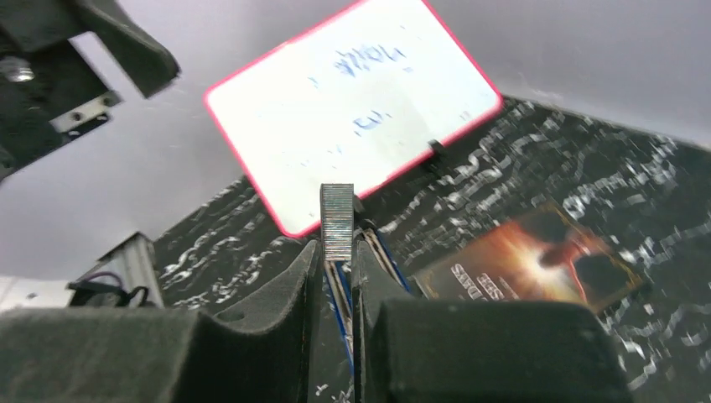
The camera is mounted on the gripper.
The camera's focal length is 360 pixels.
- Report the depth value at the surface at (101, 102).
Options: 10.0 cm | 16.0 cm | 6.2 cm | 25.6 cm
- 25.6 cm
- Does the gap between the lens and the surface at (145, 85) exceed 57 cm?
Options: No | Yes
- No
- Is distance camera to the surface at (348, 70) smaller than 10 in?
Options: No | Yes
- No
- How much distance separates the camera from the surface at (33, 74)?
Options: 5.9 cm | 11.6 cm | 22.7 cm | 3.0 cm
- 22.7 cm
